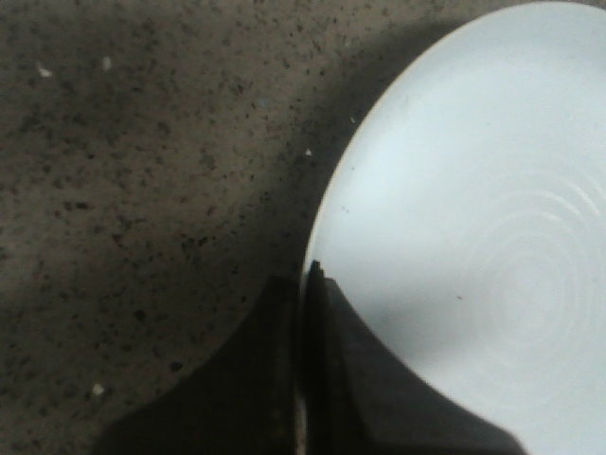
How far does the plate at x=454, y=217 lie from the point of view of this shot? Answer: 6.3 inches
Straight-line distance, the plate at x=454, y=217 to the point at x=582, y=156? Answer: 2.5 inches
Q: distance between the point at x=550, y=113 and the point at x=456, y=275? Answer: 2.8 inches
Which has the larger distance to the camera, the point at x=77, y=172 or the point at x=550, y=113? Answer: The point at x=550, y=113
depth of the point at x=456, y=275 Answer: 6.4 inches
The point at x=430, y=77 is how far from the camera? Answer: 5.9 inches
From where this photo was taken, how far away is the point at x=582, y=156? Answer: 7.1 inches
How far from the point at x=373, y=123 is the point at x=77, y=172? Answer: 3.4 inches
